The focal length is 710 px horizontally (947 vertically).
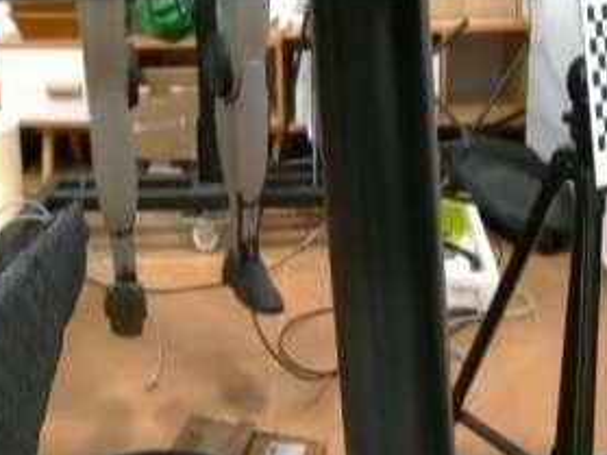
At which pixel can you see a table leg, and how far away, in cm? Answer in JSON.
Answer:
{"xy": [386, 351], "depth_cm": 28.1}

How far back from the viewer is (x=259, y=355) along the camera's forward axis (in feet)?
5.158

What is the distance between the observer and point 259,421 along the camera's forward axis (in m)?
1.391

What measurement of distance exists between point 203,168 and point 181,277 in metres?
0.266

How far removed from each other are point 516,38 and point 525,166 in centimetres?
42.9

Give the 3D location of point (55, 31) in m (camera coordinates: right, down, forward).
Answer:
(-0.802, -0.480, 2.278)

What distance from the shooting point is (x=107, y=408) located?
4.731ft

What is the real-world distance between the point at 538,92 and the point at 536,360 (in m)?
0.803

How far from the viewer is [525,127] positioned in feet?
7.411

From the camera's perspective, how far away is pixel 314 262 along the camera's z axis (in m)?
1.922

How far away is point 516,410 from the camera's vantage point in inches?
55.03

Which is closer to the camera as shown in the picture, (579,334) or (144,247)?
(579,334)

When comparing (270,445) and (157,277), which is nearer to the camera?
(270,445)

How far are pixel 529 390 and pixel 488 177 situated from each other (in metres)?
0.646

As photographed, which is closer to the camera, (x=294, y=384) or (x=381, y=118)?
(x=381, y=118)

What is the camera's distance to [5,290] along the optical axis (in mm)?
87

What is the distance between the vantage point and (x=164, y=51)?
226.0cm

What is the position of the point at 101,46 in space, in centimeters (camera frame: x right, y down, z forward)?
(-32.5, -22.0, 113.4)
